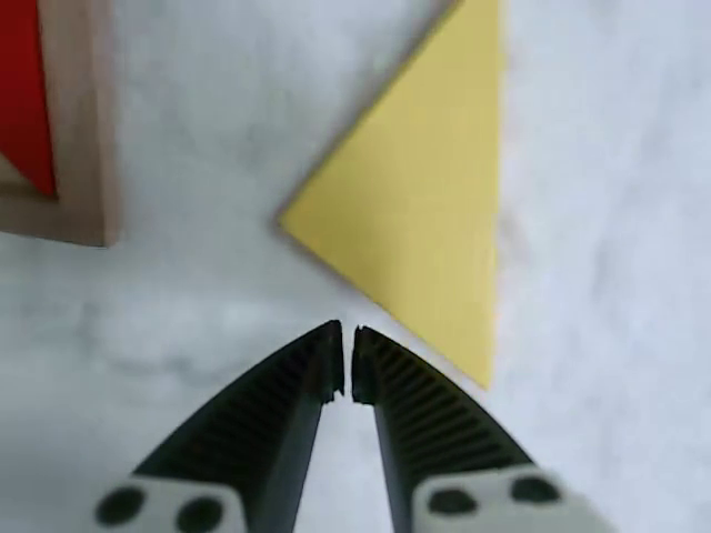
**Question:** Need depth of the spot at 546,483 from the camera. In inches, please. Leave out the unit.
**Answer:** 3.0

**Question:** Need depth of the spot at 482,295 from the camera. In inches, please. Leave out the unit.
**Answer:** 4.9

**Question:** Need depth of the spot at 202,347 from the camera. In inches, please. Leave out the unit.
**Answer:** 5.2

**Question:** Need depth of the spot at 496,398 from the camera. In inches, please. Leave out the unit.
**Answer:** 5.4

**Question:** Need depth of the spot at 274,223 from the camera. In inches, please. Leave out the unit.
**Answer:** 4.6

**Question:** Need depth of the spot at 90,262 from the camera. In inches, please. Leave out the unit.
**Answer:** 4.8

